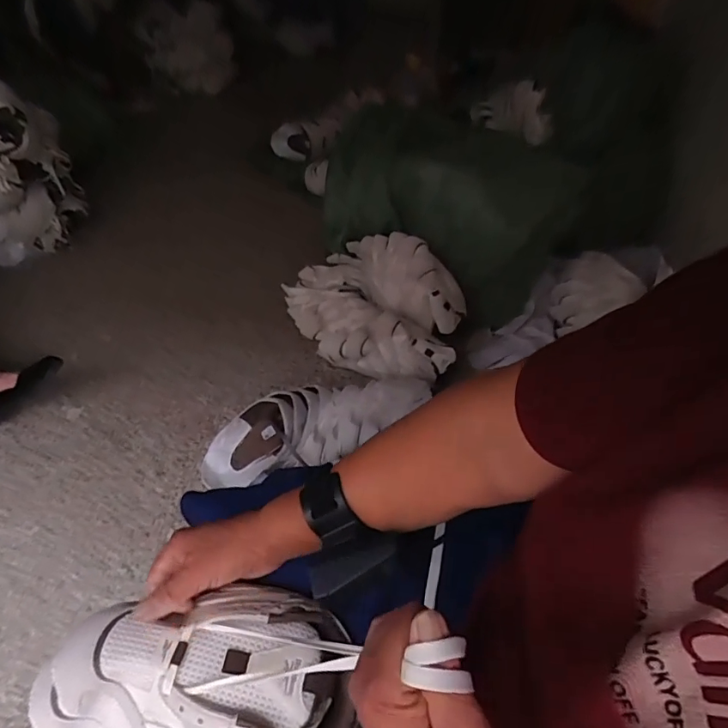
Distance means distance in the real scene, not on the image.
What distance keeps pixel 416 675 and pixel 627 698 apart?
0.091 metres

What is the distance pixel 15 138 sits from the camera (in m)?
1.321

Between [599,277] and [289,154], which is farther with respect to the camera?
[289,154]

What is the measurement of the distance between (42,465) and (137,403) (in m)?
0.217

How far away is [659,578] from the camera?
0.731 feet

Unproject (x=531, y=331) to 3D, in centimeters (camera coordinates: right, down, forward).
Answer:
(38.8, -7.4, 113.4)

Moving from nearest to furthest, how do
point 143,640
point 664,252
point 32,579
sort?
point 143,640, point 32,579, point 664,252

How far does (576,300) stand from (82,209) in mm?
1584

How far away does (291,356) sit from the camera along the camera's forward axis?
3.953ft

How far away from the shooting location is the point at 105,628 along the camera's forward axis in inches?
14.38

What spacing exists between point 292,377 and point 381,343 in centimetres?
26.6

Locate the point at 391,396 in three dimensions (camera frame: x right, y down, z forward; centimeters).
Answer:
(5.2, 6.1, 93.5)

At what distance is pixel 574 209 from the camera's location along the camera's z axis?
1139 mm

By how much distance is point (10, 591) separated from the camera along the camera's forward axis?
2.709 feet

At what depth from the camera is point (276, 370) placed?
1.181 m

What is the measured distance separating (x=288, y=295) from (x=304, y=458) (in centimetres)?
43.8

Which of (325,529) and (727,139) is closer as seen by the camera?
(325,529)

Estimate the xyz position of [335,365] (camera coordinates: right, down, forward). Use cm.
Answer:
(-6.8, 0.3, 116.5)

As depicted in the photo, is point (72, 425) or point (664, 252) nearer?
point (72, 425)

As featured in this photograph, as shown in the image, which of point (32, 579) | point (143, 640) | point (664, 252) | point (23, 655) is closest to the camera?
point (143, 640)

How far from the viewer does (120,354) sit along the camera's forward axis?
4.149 ft

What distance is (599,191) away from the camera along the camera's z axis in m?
1.127

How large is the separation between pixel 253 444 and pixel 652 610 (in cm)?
80.6
